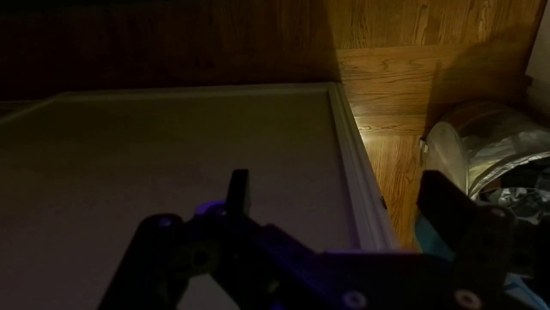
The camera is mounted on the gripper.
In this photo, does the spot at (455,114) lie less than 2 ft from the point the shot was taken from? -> no
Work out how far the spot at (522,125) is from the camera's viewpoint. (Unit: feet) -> about 4.0 ft
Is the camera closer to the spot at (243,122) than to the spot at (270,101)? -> yes
